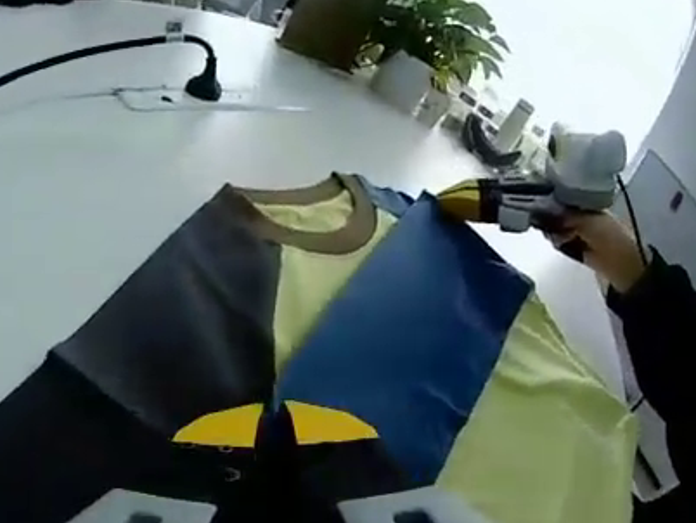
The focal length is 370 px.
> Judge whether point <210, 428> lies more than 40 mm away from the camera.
yes
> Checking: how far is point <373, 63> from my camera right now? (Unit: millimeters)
about 861 mm
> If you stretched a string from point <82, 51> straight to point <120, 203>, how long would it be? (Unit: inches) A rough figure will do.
about 6 in
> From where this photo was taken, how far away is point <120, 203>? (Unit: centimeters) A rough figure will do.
about 16 cm
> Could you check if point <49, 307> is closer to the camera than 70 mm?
no
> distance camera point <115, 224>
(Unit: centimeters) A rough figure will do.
about 15 cm
